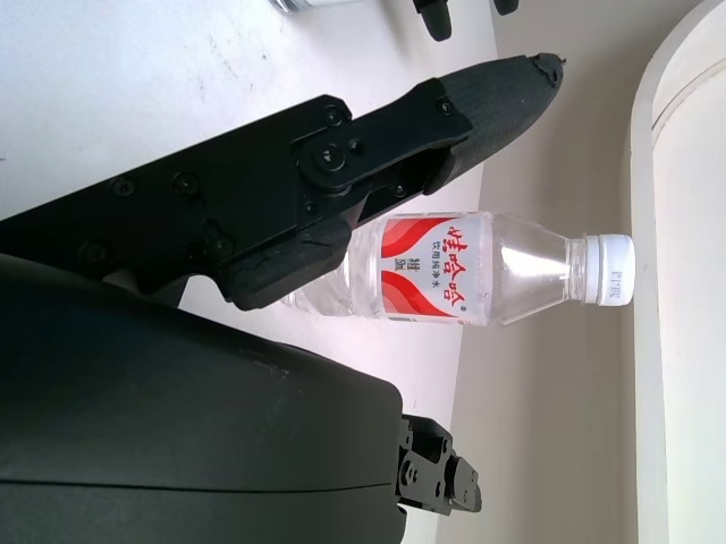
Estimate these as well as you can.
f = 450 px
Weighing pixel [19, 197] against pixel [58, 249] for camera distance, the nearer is pixel [58, 249].
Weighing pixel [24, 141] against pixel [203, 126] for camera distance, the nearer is pixel [24, 141].
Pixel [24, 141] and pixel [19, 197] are 1.6 centimetres apart.
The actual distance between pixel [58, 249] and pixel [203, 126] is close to 13.7 centimetres.
